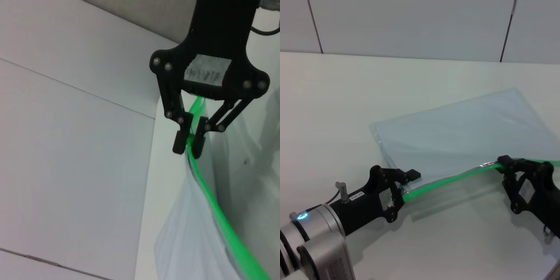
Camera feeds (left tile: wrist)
**Question:** Work out which of the spot at (30, 192) and the spot at (128, 122) is closer to the camera.
A. the spot at (128, 122)
B. the spot at (30, 192)
**Answer:** B

**Question:** Work out which of the spot at (3, 58) and the spot at (177, 35) is closer to the camera.
A. the spot at (177, 35)
B. the spot at (3, 58)
**Answer:** B

**Question:** Work out which of the spot at (9, 147) and the spot at (100, 61) is closer to the camera.
A. the spot at (100, 61)
B. the spot at (9, 147)
**Answer:** B

**Question:** How distant is the spot at (30, 192) from the spot at (3, 58)?
A. 16.7 cm
B. 29.3 cm
**Answer:** B

**Question:** Work out how far the spot at (154, 13) is from the camera's viewpoint.
A. 49.9 cm
B. 90.7 cm
C. 298.9 cm
D. 164.6 cm
**Answer:** B

